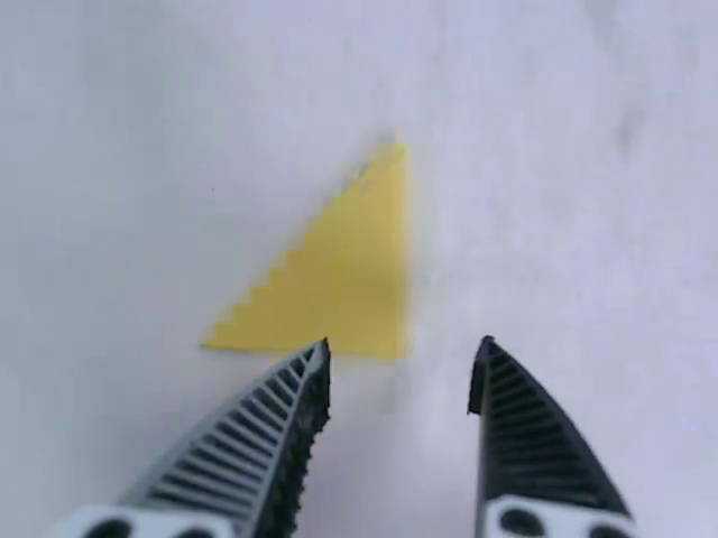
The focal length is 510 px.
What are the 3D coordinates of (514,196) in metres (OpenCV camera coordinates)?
(0.048, -0.022, 0.157)

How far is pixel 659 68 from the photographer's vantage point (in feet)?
0.474

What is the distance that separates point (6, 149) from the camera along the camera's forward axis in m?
0.204

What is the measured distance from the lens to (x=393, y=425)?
172 millimetres

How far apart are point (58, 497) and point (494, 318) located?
0.629 feet

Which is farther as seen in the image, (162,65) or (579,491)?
(162,65)

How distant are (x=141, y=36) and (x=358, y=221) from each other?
0.106 m

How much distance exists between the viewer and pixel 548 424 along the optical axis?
96 mm

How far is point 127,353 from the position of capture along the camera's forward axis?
197mm

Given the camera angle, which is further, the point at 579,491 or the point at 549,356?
the point at 549,356

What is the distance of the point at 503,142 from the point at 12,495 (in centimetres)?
24.4

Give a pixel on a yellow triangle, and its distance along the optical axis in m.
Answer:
(338, 275), 0.173 m

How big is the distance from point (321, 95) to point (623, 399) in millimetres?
135

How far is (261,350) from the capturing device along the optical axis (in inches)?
7.21

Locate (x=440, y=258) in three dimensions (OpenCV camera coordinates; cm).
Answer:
(2.7, -0.3, 16.4)

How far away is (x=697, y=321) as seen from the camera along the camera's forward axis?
0.147 meters

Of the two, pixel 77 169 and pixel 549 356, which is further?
pixel 77 169

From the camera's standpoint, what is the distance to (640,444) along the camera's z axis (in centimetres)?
15.3
